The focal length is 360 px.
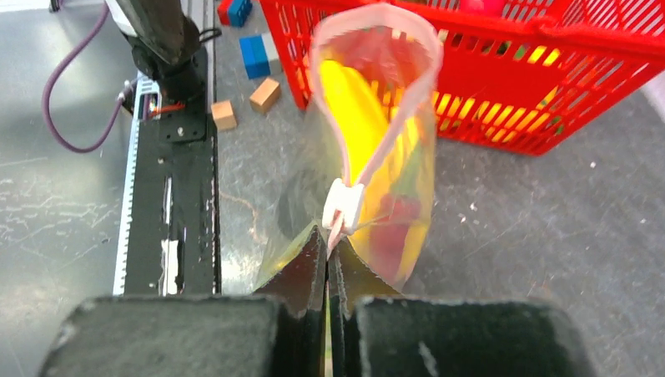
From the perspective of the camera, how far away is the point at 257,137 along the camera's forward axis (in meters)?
0.554

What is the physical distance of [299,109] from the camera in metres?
0.560

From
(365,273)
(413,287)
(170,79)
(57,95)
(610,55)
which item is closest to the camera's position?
(365,273)

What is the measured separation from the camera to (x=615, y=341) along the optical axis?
1.394 ft

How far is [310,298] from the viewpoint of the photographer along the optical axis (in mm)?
77

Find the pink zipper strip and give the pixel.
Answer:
(380, 144)

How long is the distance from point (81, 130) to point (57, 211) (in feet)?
0.450

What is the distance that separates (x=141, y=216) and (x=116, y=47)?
346 millimetres

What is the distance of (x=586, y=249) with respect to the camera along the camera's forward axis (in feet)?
1.557

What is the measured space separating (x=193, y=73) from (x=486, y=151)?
459 mm

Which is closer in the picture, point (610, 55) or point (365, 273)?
point (365, 273)

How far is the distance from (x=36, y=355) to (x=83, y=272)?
0.328 feet

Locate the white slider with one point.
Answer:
(345, 205)

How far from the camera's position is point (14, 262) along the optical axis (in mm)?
463

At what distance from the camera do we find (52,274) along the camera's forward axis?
1.500 ft

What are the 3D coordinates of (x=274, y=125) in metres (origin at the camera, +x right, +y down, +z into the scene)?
(-0.091, -0.098, 0.563)

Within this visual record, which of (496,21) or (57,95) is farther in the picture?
(57,95)

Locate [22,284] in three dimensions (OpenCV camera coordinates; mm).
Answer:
(-392, 122, 451)

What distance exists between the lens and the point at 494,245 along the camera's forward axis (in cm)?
47.7
